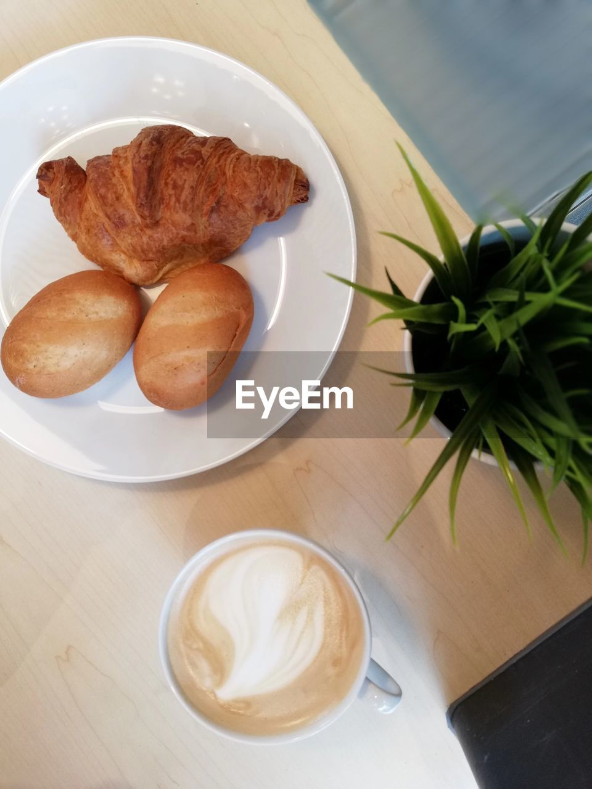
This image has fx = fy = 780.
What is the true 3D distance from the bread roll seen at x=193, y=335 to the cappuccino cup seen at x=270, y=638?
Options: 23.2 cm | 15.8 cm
15.8 cm
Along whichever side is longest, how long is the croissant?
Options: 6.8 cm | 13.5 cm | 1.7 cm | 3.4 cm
13.5 cm
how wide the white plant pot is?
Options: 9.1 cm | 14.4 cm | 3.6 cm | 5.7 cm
9.1 cm
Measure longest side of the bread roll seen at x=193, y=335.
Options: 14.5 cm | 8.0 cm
8.0 cm
